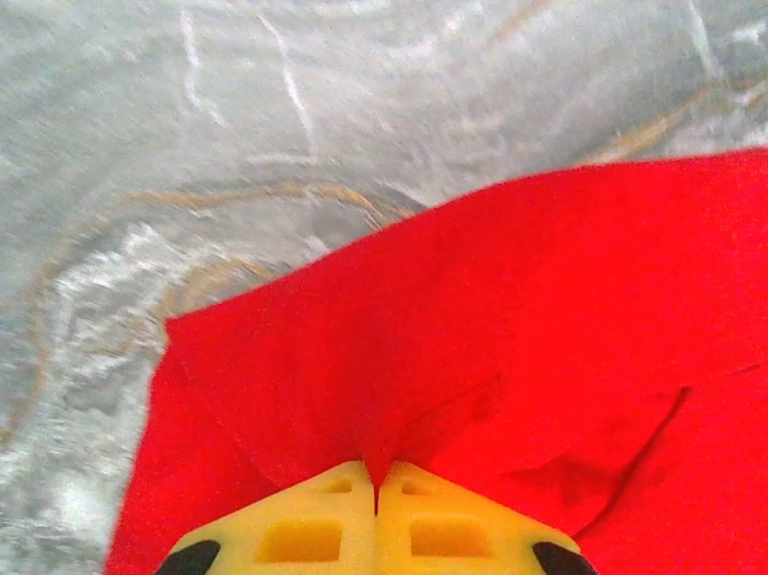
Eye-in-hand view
Q: Quick one: in the hand's frame, is the red cloth at <549, 341> up or down from the tool line, and how far? Reply in plain English.
A: Approximately 1 cm up.
Q: Lateral shift needed to align the end effector with the red cloth at <549, 341>? Reply in plain English.
A: Around 4 cm right.
Q: would 2.2 cm of forward travel leave the gripper short of the red cloth at <549, 341>
A: Yep.
